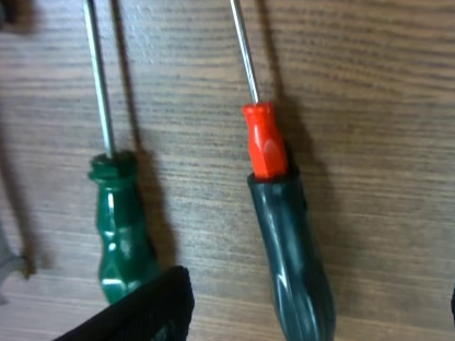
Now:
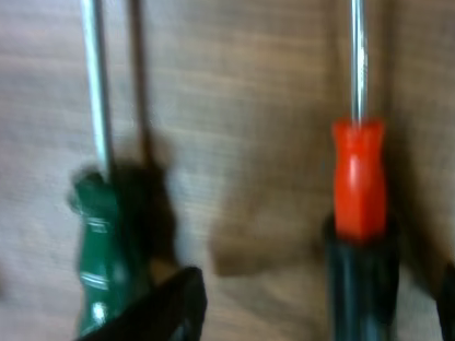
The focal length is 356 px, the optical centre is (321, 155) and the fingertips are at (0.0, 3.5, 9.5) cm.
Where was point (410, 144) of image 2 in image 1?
[302, 118]
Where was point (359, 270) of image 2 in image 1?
[274, 199]
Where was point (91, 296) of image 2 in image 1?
[107, 242]
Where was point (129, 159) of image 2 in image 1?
[126, 147]
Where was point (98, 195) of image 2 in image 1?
[106, 168]
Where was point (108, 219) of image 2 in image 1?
[114, 185]
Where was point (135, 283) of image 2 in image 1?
[135, 232]
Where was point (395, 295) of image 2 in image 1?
[305, 214]
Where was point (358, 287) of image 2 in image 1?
[275, 214]
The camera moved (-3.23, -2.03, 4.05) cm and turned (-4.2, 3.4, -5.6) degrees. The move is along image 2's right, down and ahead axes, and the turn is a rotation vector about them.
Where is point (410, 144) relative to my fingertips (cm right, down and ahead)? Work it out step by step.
Match in image 1: (302, 118)
Lens distortion: small
Without the rotation = (302, 118) rotated by (4.2, -3.4, 5.6) degrees = (285, 88)
Shift in x = 285 − 410 = -125 px
Pixels from centre = 285 − 321 = -36 px
Depth = (focal length × move right − pixels from centre × move ahead) ÷ shift = (356 × (-3.23) − (-36) × 4.05) ÷ (-125) = (-1149.88 − (-145.8)) ÷ (-125) = -1004.08 ÷ (-125) = 8.0 cm
Right of the camera = (x − centre x) × depth ÷ focal length = (410 − 321) × 8.0 ÷ 356 = 2.0 cm
Down from the camera = (y − centre y) × depth ÷ focal length = (144 − 155) × 8.0 ÷ 356 = -0.2 cm
Offset = (right, down, depth) − fingertips = (2.0, -0.2, 8.0) − (0.0, 3.5, 9.5) = (2.0, -3.7, -1.5) cm
Between the fingers? no
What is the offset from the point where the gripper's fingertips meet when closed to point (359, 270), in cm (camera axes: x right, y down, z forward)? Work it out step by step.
Match in image 1: (274, 199)
Lens distortion: small
Without the rotation = (274, 199) rotated by (4.2, -3.4, 5.6) degrees = (250, 167)
Shift in x = 250 − 359 = -109 px
Pixels from centre = 250 − 321 = -71 px
Depth = (focal length × move right − pixels from centre × move ahead) ÷ shift = (356 × (-3.23) − (-71) × 4.05) ÷ (-109) = (-1149.88 − (-287.55)) ÷ (-109) = -862.33 ÷ (-109) = 7.9 cm
Right of the camera = (x − centre x) × depth ÷ focal length = (359 − 321) × 7.9 ÷ 356 = 0.8 cm
Down from the camera = (y − centre y) × depth ÷ focal length = (270 − 155) × 7.9 ÷ 356 = 2.6 cm
Offset = (right, down, depth) − fingertips = (0.8, 2.6, 7.9) − (0.0, 3.5, 9.5) = (0.8, -0.9, -1.6) cm
Between the fingers? maybe
